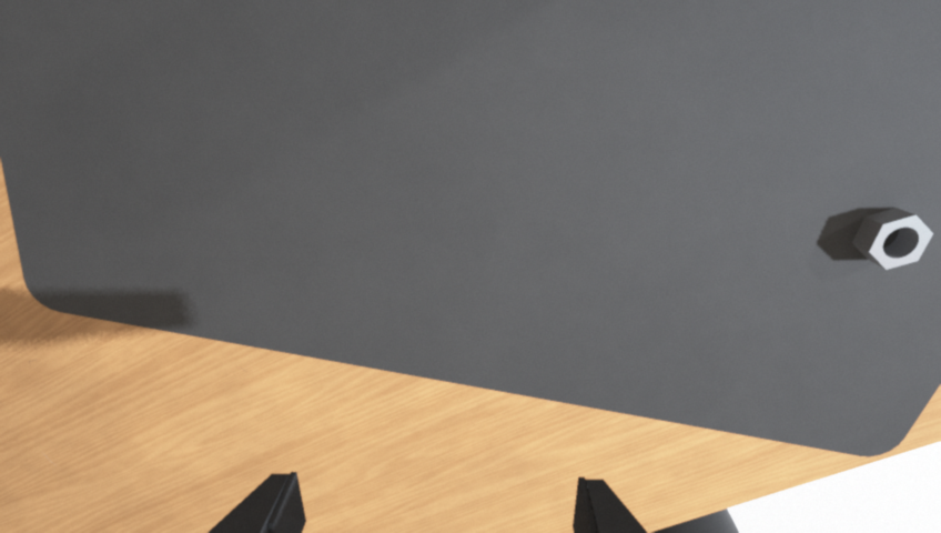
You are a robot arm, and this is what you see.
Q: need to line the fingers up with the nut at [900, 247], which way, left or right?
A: Should be right.
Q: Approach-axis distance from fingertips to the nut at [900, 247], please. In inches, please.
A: 3.9 inches forward.
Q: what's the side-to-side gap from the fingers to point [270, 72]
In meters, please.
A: Just about 0.070 meters left.
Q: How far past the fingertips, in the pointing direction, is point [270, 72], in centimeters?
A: Around 11.2 centimeters forward.
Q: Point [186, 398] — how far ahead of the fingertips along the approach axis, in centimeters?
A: About 11.0 centimeters along the axis.
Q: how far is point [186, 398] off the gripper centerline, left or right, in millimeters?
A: About 135 millimeters left.
